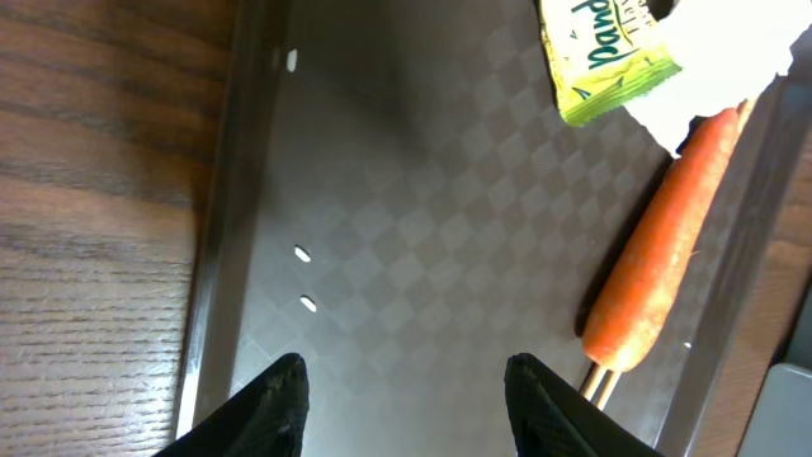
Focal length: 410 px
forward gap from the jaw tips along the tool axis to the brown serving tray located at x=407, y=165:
0.070 meters
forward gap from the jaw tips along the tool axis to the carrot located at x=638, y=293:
0.087 meters
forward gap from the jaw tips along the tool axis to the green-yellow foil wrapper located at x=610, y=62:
0.107 meters
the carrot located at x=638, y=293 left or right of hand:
Right
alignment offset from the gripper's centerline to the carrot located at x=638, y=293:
Right by 0.107 meters / down by 0.038 meters
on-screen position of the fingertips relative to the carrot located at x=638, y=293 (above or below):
Below
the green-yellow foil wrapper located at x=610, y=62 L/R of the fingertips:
Right
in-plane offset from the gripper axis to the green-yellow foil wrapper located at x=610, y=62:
Right by 0.082 meters / up by 0.060 meters
